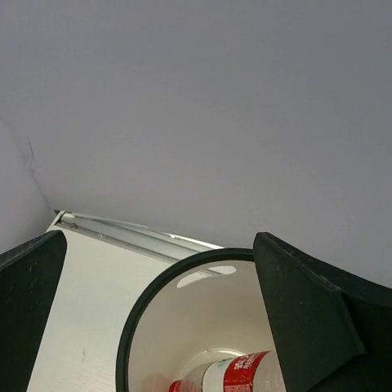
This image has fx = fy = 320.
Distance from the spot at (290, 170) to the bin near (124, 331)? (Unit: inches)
Somewhere around 10.1 inches.

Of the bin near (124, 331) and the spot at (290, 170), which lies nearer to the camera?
The bin near (124, 331) is closer to the camera.

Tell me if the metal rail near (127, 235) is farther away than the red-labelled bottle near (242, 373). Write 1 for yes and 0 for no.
1

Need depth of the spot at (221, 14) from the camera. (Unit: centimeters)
Maybe 28.1 centimeters.

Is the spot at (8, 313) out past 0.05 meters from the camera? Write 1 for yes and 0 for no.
1

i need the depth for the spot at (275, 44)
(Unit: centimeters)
Its depth is about 28.6 centimeters.

